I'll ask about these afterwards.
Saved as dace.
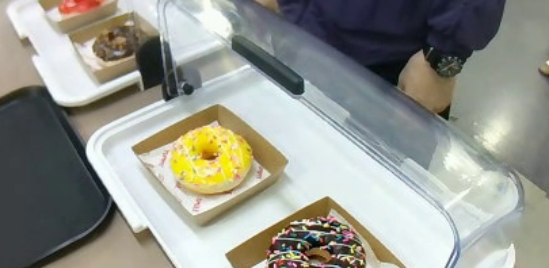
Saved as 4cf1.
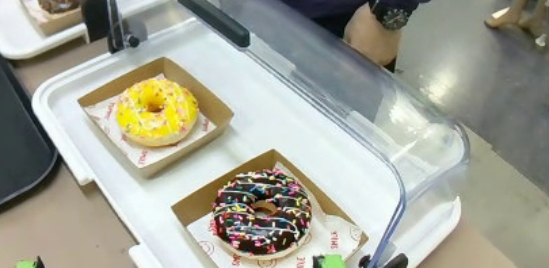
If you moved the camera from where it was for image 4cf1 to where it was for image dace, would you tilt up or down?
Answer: up
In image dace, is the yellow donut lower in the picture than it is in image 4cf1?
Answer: yes
